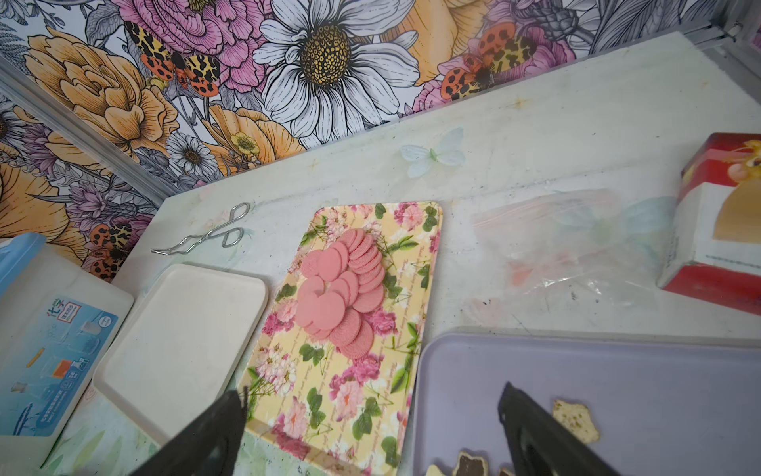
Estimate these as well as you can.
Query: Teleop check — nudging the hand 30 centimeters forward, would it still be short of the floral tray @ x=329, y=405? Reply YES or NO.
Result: NO
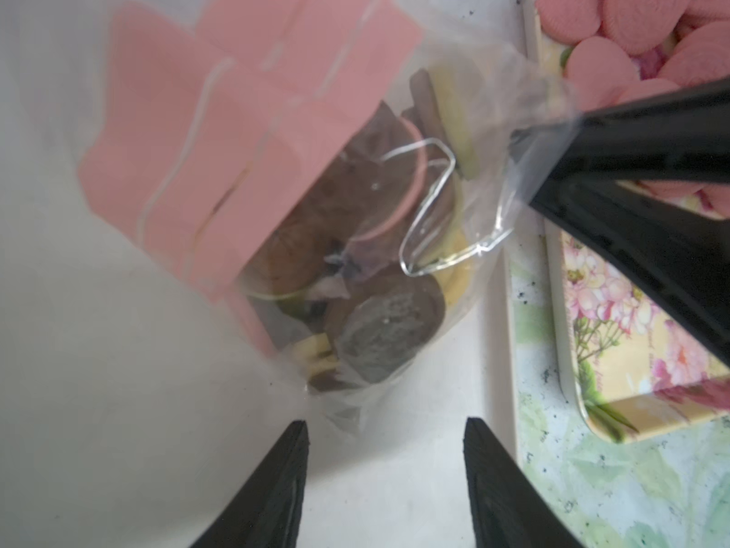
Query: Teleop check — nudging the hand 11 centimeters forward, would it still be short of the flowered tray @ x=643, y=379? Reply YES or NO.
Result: NO
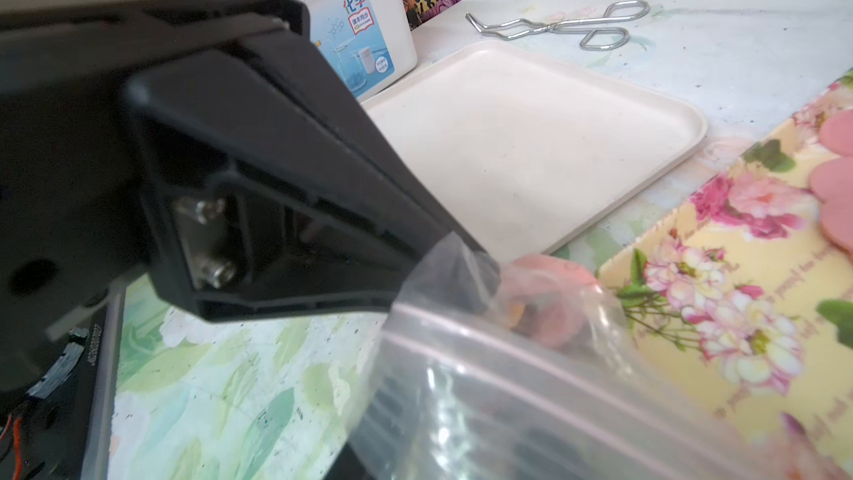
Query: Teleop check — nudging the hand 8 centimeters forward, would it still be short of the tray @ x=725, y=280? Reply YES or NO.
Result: NO
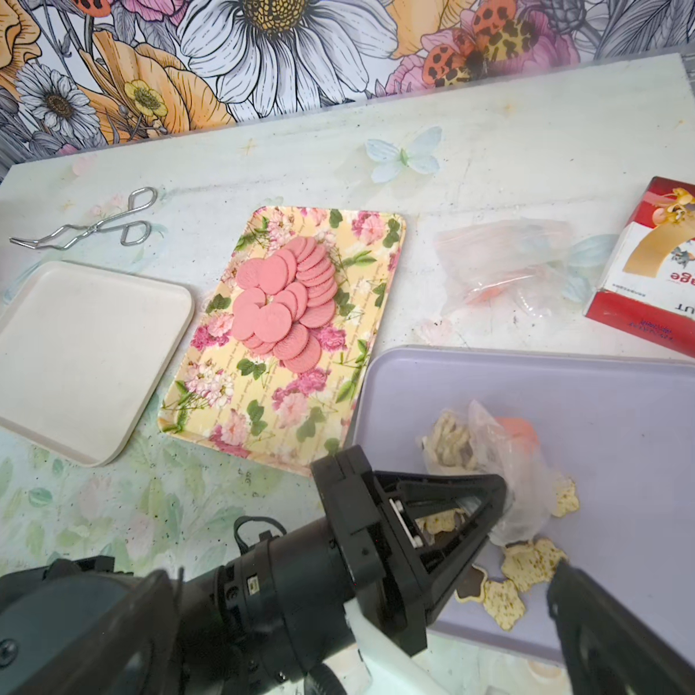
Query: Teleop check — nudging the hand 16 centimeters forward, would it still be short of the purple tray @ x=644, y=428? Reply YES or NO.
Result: YES
